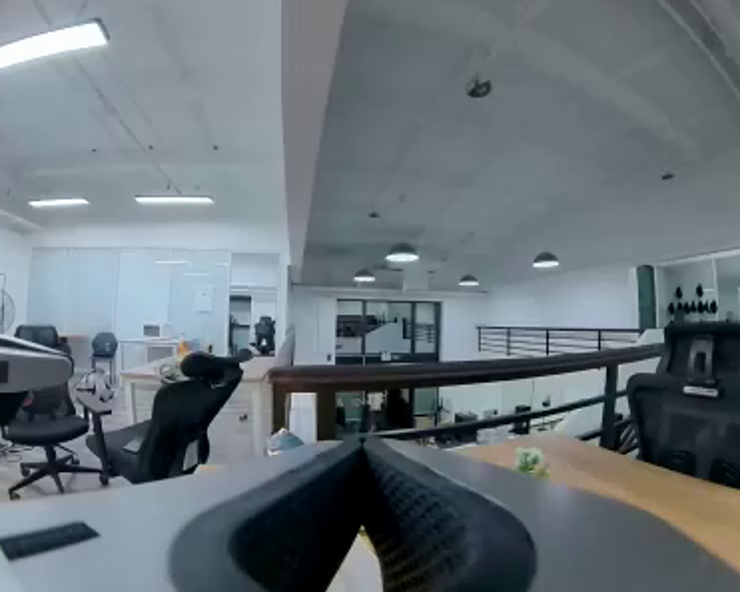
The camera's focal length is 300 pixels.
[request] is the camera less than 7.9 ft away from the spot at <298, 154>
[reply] Yes
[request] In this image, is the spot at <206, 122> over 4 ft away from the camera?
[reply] Yes
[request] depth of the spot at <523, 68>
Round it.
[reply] 7 ft
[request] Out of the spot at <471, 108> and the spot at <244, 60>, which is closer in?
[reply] The spot at <244, 60>
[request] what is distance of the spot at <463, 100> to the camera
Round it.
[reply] 9 ft
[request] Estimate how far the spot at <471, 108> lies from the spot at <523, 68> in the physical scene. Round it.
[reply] 2 ft
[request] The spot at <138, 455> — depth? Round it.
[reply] 3 ft
